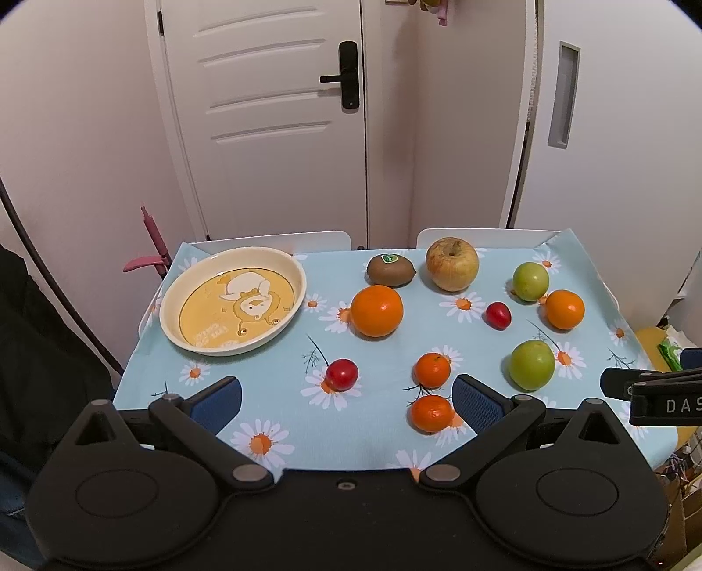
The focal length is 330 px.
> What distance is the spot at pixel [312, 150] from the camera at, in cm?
119.8 centimetres
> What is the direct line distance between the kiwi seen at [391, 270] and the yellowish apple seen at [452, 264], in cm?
8.1 centimetres
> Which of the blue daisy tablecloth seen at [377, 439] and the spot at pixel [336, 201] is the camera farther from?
the spot at pixel [336, 201]
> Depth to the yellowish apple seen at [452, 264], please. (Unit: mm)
398 millimetres
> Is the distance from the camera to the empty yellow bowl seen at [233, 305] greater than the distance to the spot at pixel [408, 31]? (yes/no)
no
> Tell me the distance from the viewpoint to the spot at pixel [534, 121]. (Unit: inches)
16.5 inches
